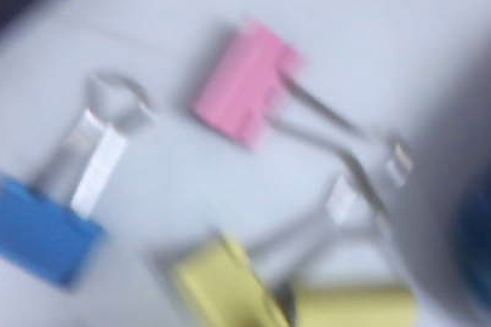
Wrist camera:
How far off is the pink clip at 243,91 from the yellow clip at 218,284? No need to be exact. Roughly 4 centimetres.
